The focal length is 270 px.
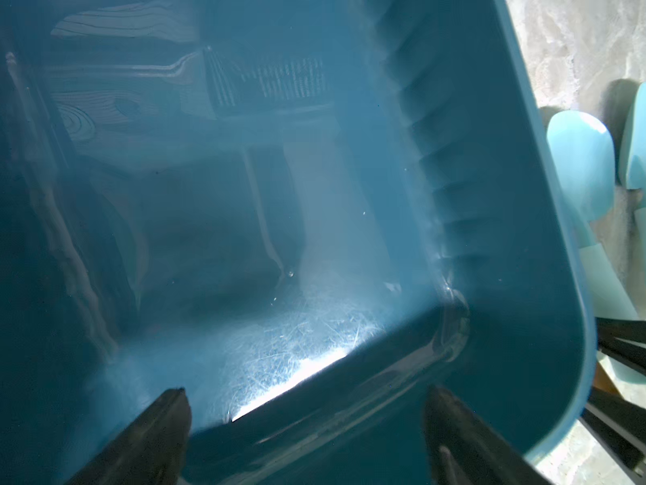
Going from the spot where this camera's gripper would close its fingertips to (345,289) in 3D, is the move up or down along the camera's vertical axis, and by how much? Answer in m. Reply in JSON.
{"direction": "up", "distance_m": 0.024}

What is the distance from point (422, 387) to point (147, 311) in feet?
0.56

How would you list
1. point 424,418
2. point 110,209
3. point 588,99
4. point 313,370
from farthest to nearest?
point 588,99
point 313,370
point 110,209
point 424,418

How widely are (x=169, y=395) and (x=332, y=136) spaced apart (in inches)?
5.70

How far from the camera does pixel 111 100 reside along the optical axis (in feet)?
0.43

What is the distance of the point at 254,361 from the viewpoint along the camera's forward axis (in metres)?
0.15

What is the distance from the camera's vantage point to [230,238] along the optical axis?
149 mm

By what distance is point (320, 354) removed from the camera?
0.545 feet

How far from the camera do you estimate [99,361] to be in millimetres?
133

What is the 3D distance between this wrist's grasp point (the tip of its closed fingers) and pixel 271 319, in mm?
68

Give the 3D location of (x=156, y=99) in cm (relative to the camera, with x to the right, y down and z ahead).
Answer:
(-8.9, -7.1, 13.9)

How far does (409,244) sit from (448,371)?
3.15 inches

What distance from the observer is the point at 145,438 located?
68 millimetres

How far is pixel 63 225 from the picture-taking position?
0.13m

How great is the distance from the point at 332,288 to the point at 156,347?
0.337 ft

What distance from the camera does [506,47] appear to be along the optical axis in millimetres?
125

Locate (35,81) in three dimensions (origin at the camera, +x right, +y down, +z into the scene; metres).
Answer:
(-0.141, -0.074, 0.123)

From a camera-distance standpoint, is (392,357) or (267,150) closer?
(267,150)

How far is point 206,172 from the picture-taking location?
145 mm

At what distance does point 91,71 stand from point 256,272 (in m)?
0.13

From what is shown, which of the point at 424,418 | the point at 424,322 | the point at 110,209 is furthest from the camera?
the point at 424,322

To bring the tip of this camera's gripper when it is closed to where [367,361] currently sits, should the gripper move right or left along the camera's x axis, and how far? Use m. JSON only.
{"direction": "right", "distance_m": 0.035}

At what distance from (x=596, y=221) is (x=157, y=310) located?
324 mm

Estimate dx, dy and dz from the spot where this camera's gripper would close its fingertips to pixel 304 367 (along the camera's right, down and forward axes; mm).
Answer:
(-5, 20, 69)

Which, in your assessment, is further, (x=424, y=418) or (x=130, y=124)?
(x=130, y=124)

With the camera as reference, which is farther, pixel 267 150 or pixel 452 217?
pixel 452 217

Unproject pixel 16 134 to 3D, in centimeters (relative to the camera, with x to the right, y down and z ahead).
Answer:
(-14.7, -4.9, 12.1)
